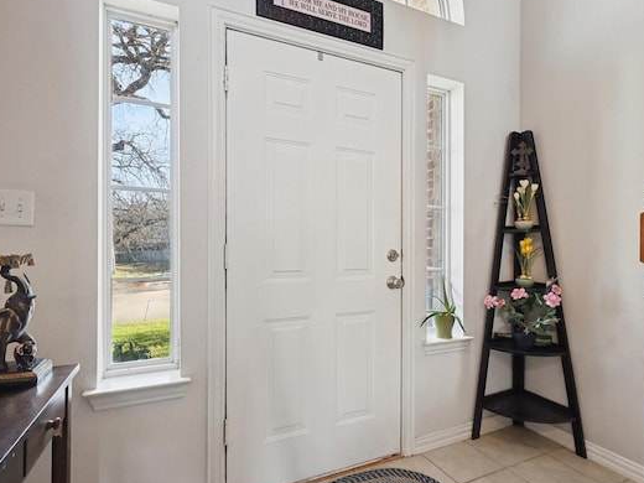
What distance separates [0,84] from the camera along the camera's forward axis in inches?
52.1

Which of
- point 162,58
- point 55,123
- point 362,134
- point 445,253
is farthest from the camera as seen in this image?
point 445,253

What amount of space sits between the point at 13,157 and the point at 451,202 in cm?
210

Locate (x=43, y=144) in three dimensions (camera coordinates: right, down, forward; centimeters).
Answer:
(-100, -35, 138)

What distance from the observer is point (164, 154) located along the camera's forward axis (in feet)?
5.38

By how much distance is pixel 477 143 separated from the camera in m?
2.27

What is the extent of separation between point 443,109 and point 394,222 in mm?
856

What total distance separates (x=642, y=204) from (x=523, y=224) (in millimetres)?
541

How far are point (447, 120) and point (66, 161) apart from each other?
1996 millimetres

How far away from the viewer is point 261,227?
1.72m

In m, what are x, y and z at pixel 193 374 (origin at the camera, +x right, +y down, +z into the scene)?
(-0.53, 0.55, 1.57)

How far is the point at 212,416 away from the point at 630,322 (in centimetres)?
204

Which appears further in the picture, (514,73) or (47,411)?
(514,73)

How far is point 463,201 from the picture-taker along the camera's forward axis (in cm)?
223

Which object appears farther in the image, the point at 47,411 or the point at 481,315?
the point at 481,315

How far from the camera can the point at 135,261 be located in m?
1.59

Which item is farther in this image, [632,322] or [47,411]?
[632,322]

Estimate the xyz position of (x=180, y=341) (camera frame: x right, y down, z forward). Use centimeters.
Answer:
(-58, 41, 157)

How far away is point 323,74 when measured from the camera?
1847mm

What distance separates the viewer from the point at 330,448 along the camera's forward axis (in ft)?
6.11

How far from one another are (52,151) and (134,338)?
0.78 m

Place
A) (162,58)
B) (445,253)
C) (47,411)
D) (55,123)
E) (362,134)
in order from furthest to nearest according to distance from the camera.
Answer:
(445,253) > (362,134) > (162,58) > (55,123) > (47,411)

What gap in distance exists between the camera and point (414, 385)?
6.75ft
